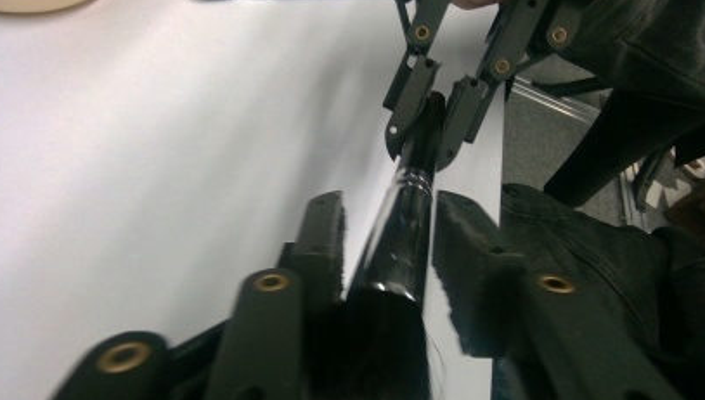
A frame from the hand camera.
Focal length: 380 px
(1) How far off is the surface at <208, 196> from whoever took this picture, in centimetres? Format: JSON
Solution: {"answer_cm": 19.2}
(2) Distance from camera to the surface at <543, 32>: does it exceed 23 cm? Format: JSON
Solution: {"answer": false}
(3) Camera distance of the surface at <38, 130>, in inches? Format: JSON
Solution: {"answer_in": 7.3}
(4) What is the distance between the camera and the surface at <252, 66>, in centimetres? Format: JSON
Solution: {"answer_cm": 23.8}
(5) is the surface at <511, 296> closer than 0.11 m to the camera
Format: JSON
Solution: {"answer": true}
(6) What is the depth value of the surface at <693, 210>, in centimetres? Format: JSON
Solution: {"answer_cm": 110.4}
